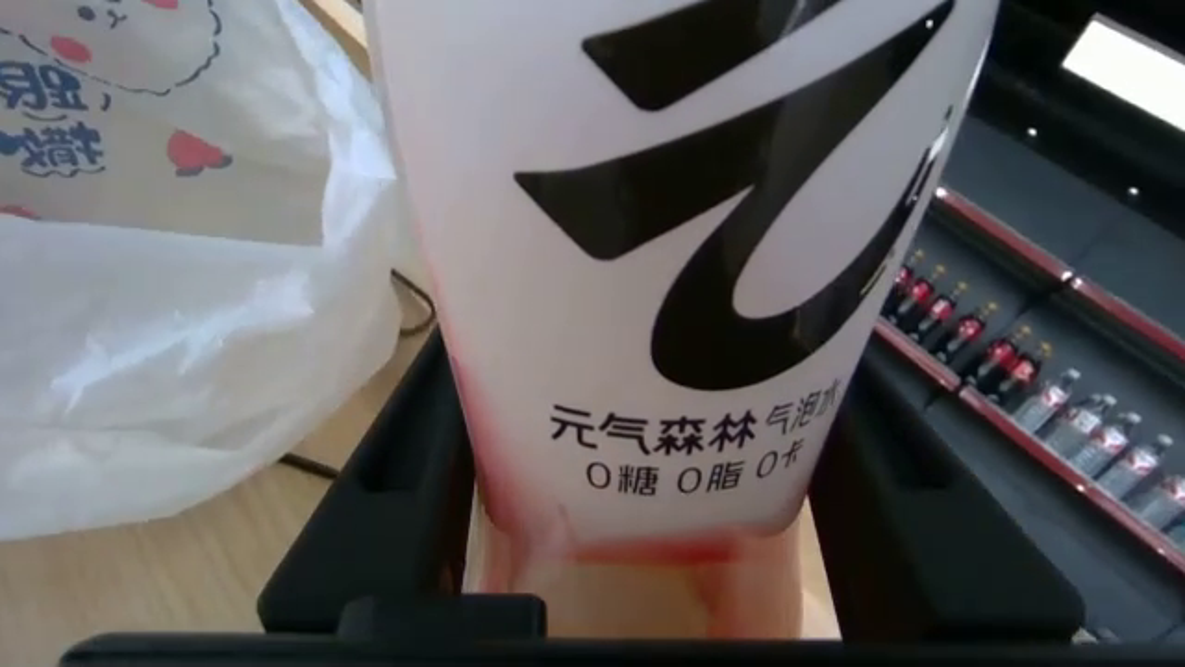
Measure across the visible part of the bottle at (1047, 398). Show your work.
Physical span ≈ 18.9 cm
Edge pixels: (1020, 426), (1075, 371)
Span in the image = √((1075 − 1020)² + (426 − 371)²) = 78 px
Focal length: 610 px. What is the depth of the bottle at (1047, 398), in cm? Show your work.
Depth = focal length × physical span ÷ span in the image = 610 × 18.9 ÷ 78 = 147.8 cm
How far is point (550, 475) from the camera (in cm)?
7.7
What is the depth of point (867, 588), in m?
0.08
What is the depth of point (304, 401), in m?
0.22
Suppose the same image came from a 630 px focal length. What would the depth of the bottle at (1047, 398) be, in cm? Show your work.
Depth = focal length × physical span ÷ span in the image = 630 × 18.9 ÷ 78 = 152.7 cm
